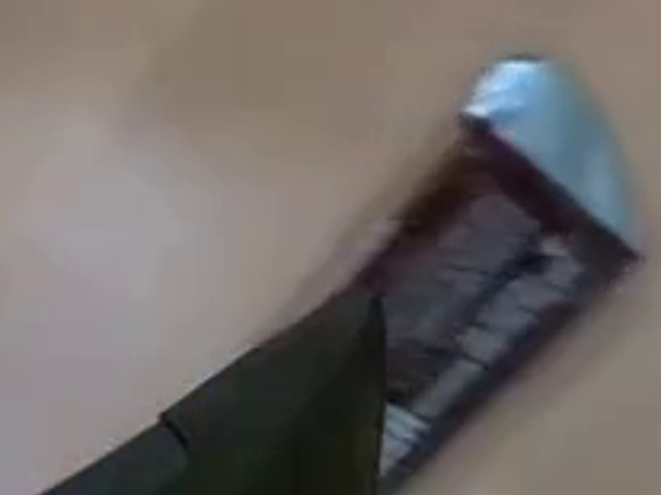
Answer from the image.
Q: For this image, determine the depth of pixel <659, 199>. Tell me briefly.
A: 139 mm, roughly.
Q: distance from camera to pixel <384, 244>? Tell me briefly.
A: Close to 137 mm.
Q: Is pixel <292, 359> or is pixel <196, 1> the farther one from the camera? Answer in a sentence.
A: The farther one is pixel <196, 1>.
